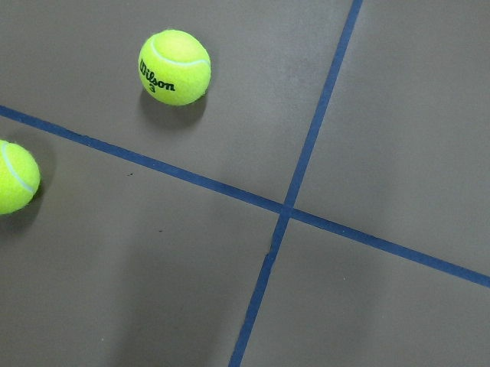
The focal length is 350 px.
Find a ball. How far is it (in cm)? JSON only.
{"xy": [174, 63], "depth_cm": 30.8}
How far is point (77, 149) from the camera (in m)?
0.361
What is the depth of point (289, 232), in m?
0.347
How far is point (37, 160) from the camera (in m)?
0.360
